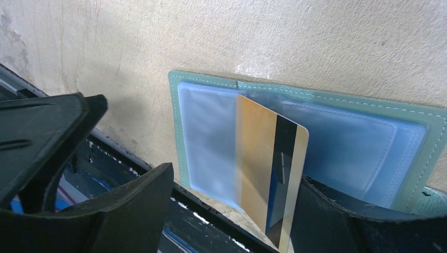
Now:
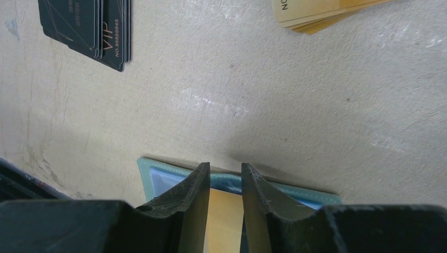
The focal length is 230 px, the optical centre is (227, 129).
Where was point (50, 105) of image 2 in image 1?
[82, 21]
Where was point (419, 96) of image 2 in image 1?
out of view
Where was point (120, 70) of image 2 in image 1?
out of view
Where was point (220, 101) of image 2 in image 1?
out of view
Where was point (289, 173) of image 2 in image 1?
[378, 97]
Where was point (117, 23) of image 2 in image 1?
out of view
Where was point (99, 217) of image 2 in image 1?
on the gripper
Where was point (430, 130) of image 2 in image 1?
out of view
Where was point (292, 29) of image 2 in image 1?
out of view
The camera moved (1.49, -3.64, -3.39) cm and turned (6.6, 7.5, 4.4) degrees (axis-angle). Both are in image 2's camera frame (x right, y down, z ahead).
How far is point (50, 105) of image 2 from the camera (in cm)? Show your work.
Match in image 1: (82, 21)
Lens distortion: small
With the camera's turn undone = (82, 21) rotated by (-6.6, -7.5, -4.4) degrees = (36, 56)
Disparity in y = 56 - 105 = -49 px
Pixels from centre = 56 - 129 = -73 px
Depth = (focal length * move down - pixels from centre * move ahead) / disparity = (230 * (-3.64) - (-73) * (-3.39)) / (-49) = (-837.2 - 247.47) / (-49) = -1084.67 / (-49) = 22.1 cm
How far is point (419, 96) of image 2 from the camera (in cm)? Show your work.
Match in image 1: out of view, so can't triangulate
Depth ≈ 11.0 cm
